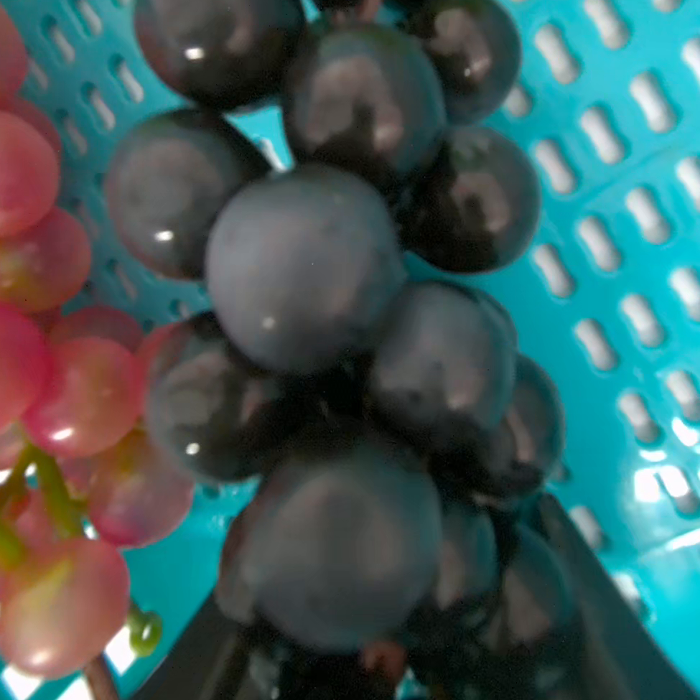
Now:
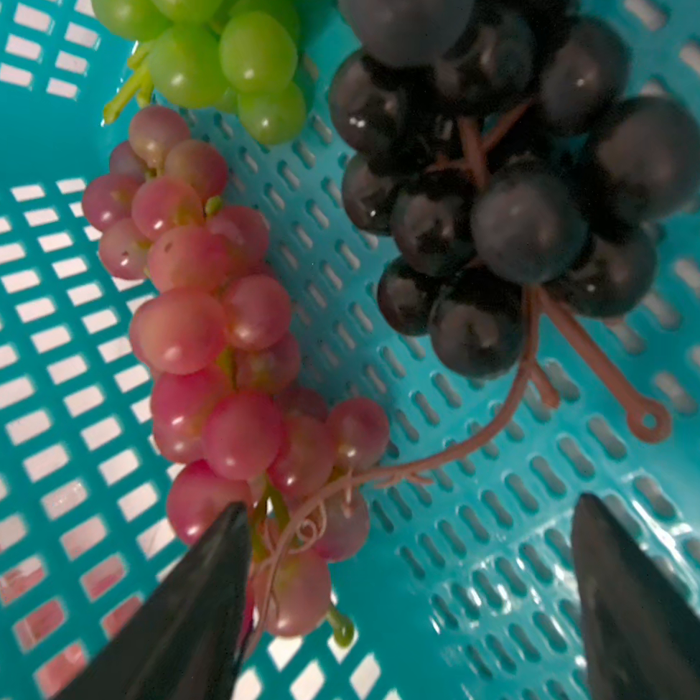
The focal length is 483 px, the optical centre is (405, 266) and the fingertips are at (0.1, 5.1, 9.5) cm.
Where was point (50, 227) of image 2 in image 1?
out of view
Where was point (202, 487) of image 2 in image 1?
out of view
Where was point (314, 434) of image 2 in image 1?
[114, 366]
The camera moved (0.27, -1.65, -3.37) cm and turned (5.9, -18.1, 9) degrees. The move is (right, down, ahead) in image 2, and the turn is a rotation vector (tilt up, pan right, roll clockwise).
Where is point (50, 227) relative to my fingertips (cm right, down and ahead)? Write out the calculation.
In image 1: out of view, so can't triangulate
Depth ≈ 16.9 cm
Right of the camera ≈ -12.4 cm
Down from the camera ≈ -1.2 cm
Offset = (right, down, depth) - fingertips = (-12.4, -1.2, 16.9) - (0.1, 5.1, 9.5) = (-12.5, -6.3, 7.4) cm
Is that point where the fingertips would close? no
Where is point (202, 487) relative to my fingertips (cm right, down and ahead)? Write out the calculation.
In image 1: out of view, so can't triangulate
Depth ≈ 11.0 cm
Right of the camera ≈ -4.6 cm
Down from the camera ≈ 4.7 cm
Offset = (right, down, depth) - fingertips = (-4.6, 4.7, 11.0) - (0.1, 5.1, 9.5) = (-4.7, -0.4, 1.5) cm
Is that point where the fingertips would close? maybe
